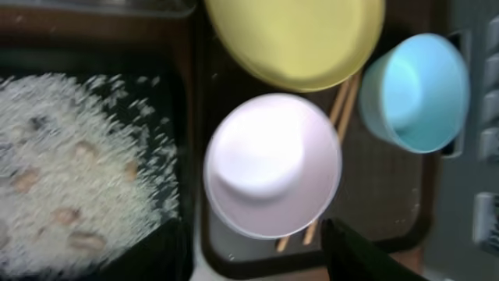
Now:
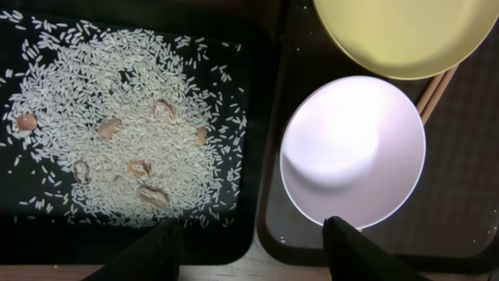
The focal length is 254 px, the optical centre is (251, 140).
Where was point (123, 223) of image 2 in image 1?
[57, 277]
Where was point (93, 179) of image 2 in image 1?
[13, 237]
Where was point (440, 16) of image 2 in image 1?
[336, 32]
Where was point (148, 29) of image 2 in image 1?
[58, 72]
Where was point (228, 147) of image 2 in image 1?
[161, 177]
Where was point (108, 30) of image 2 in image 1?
[12, 78]
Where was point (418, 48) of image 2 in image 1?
[322, 61]
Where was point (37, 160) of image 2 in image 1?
out of view
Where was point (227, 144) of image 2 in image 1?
[160, 174]
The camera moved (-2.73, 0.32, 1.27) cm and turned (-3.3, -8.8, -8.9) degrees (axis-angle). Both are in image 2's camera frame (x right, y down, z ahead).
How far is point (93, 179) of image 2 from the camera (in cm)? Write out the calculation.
In image 1: (13, 237)
Lens distortion: small
Without the rotation = (13, 237) rotated by (3.3, 8.8, 8.9) degrees = (71, 180)
Disparity in x = 71 − 93 = -22 px
Pixels from centre = 71 − 251 = -180 px
Depth = (focal length × move right − pixels from centre × move ahead) / disparity = (254 × (-2.73) − (-180) × 1.27) / (-22) = (-693.42 − (-228.6)) / (-22) = -464.82 / (-22) = 21.1 cm
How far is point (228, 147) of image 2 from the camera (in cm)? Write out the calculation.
In image 1: (161, 177)
Lens distortion: small
Without the rotation = (161, 177) rotated by (3.3, 8.8, 8.9) degrees = (200, 150)
Disparity in x = 200 − 228 = -28 px
Pixels from centre = 200 − 251 = -51 px
Depth = (focal length × move right − pixels from centre × move ahead) / disparity = (254 × (-2.73) − (-51) × 1.27) / (-28) = (-693.42 − (-64.77)) / (-28) = -628.65 / (-28) = 22.5 cm
